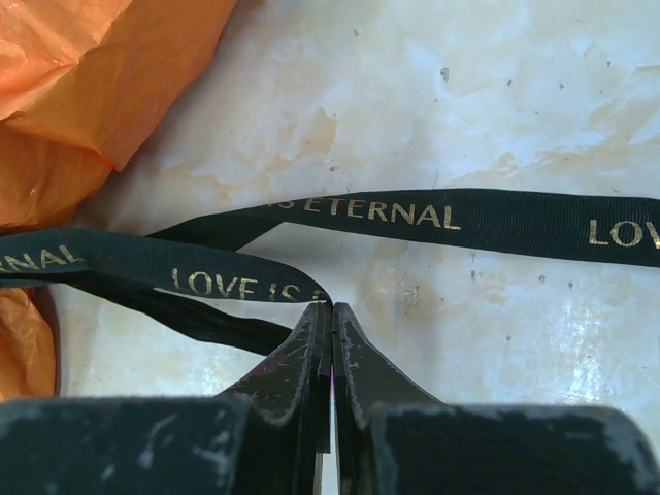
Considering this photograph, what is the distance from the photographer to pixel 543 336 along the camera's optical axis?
163 millimetres

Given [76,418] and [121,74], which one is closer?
[76,418]

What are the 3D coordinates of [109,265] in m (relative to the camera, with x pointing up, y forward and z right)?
(-0.007, 0.167, -0.082)

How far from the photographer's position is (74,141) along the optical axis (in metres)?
0.160

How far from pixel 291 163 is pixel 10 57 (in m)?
0.104

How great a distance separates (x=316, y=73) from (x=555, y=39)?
0.322ft

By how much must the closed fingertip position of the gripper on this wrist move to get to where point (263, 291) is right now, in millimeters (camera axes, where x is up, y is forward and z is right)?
(6, 10, -24)

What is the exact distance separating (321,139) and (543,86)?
9.2 centimetres

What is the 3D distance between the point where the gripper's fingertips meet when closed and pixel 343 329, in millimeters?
35

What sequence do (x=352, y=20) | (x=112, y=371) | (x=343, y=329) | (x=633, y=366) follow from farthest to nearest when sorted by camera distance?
(x=112, y=371) > (x=352, y=20) > (x=633, y=366) > (x=343, y=329)

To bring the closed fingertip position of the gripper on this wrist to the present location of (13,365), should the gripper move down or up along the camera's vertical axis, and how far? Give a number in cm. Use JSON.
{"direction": "down", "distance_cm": 3.2}

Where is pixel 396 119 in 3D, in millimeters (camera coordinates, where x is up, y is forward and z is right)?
(54, 186, 28)

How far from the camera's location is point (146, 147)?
0.222m

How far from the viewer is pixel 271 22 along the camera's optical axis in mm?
207

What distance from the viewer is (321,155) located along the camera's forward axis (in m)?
0.195

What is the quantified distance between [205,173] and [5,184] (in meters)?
0.077

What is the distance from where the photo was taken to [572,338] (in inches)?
6.30

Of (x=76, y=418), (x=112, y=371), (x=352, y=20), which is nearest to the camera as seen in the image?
(x=76, y=418)

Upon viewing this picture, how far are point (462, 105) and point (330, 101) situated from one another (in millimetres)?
56

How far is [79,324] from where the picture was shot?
22.4 cm

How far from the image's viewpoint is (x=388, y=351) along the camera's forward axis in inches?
7.06

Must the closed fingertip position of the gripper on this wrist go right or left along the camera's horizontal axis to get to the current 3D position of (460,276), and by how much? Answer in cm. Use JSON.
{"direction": "right", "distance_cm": 5.1}

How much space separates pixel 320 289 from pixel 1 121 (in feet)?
0.376

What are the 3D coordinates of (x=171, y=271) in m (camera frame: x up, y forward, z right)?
(-0.009, 0.164, -0.058)

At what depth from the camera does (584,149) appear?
16.4cm

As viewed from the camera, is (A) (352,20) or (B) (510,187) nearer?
(B) (510,187)

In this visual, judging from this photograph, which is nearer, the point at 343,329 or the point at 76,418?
the point at 76,418
